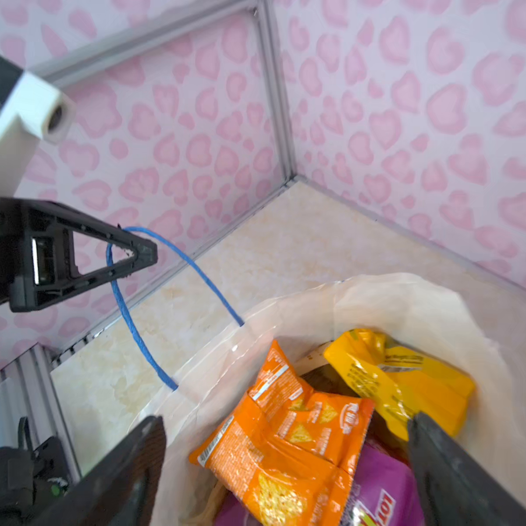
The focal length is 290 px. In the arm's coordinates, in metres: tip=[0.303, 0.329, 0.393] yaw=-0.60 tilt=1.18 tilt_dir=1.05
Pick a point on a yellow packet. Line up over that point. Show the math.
Yellow packet: pixel (411, 384)
Going straight down, the gripper lands at: (322, 490)
Gap right in the picture: about 0.085 m
Gap up in the picture: about 0.072 m
Picture right, in the arm's axes = (cos(yaw), sin(yaw)) = (cos(-0.60), sin(-0.60)) = (0.825, -0.565)
Picture up, in the arm's axes = (-sin(yaw), cos(yaw)) = (0.565, 0.825)
Move = gap right * picture right + gap up * picture up = 0.085 * (0.825, -0.565) + 0.072 * (0.565, 0.825) = (0.111, 0.011) m
Target = tip + move = (0.303, 0.329) + (0.111, 0.011) = (0.414, 0.340) m
Distance to move = sqrt(0.111^2 + 0.011^2) = 0.112 m
Lined up before the move (within 0.02 m)? 0.112 >= 0.02, so no
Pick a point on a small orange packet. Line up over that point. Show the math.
Small orange packet: pixel (282, 452)
Going straight down, the gripper lands at: (322, 490)
Gap right in the picture: about -0.031 m
Gap up in the picture: about 0.026 m
Picture right, in the arm's axes = (cos(yaw), sin(yaw)) = (cos(-0.60), sin(-0.60)) = (0.825, -0.565)
Picture up, in the arm's axes = (-sin(yaw), cos(yaw)) = (0.565, 0.825)
Move = gap right * picture right + gap up * picture up = -0.031 * (0.825, -0.565) + 0.026 * (0.565, 0.825) = (-0.011, 0.039) m
Target = tip + move = (0.303, 0.329) + (-0.011, 0.039) = (0.292, 0.368) m
Distance to move = sqrt((-0.011)^2 + 0.039^2) = 0.041 m
Lined up before the move (within 0.02 m)? 0.041 >= 0.02, so no
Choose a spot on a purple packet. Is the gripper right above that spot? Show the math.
Purple packet: pixel (382, 502)
Going straight down, the gripper lands at: (322, 490)
Gap right in the picture: about 0.045 m
Gap up in the picture: about -0.007 m
Picture right, in the arm's axes = (cos(yaw), sin(yaw)) = (cos(-0.60), sin(-0.60)) = (0.825, -0.565)
Picture up, in the arm's axes = (-sin(yaw), cos(yaw)) = (0.565, 0.825)
Move = gap right * picture right + gap up * picture up = 0.045 * (0.825, -0.565) + (-0.007) * (0.565, 0.825) = (0.033, -0.031) m
Target = tip + move = (0.303, 0.329) + (0.033, -0.031) = (0.336, 0.298) m
Distance to move = sqrt(0.033^2 + (-0.031)^2) = 0.045 m
Lined up (within 0.02 m)? 0.045 >= 0.02, so no
